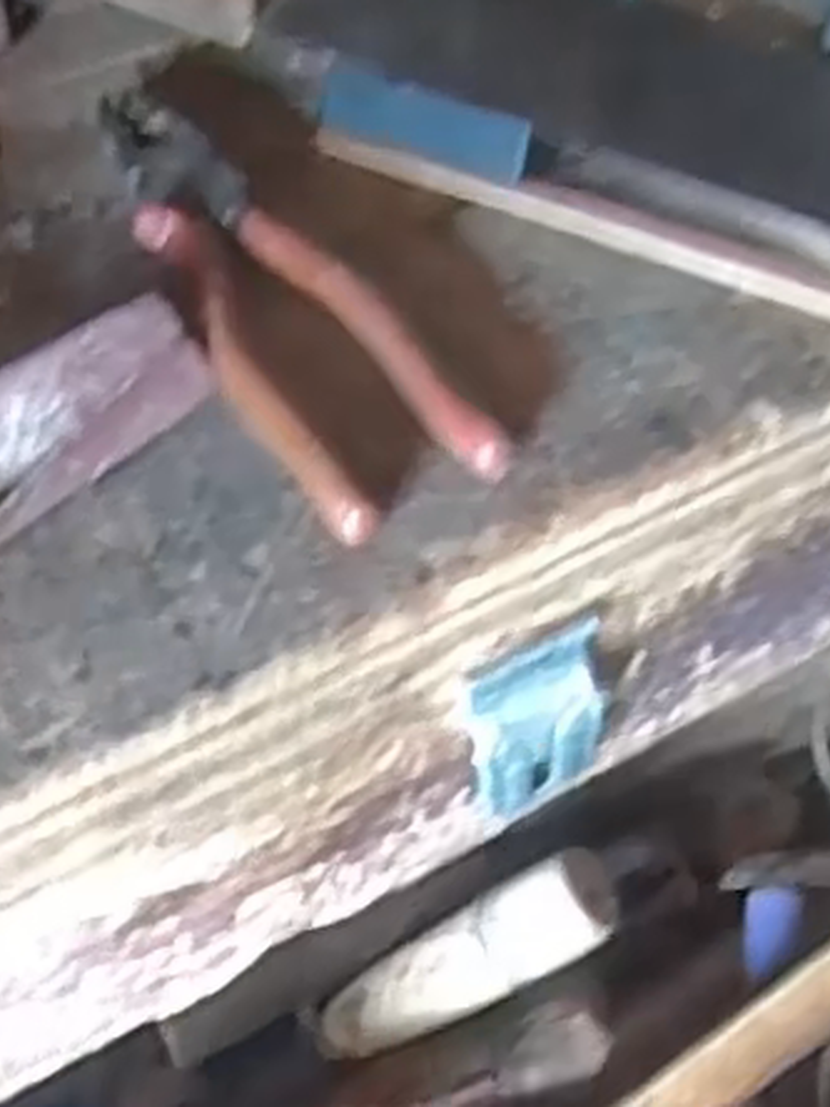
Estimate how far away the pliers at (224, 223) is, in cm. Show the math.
Edge pixels: (130, 90), (481, 478)
Actual span across the view ≈ 14.3 cm
Span in the image = sqrt((481 - 130)^2 + (478 - 90)^2) = 523 px
Focal length ≈ 1470 px
Distance = focal length * actual span / span in the image = 1470 * 14.3 / 523 = 40.2 cm
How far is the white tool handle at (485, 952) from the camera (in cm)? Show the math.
Edge pixels: (318, 1045), (612, 878)
Actual span across the view ≈ 12.7 cm
Span in the image = sqrt((612 - 318)^2 + (1045 - 878)^2) = 338 px
Distance = focal length * actual span / span in the image = 1470 * 12.7 / 338 = 55.2 cm
